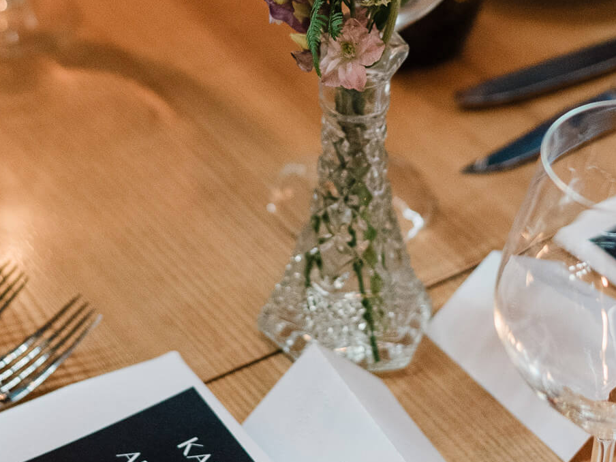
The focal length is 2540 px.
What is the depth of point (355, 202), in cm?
95.3
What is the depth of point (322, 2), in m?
0.883
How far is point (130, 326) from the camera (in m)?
0.987
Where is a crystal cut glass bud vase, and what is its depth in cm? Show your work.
Position in the image: (353, 243)
Edges: (344, 354), (396, 37)
Apparent size = √((396 − 344)² + (354 − 37)²) = 321 px
Physical size ≈ 12.2 cm
Distance = focal length × physical size / apparent size = 2540 × 12.2 / 321 = 96.5 cm
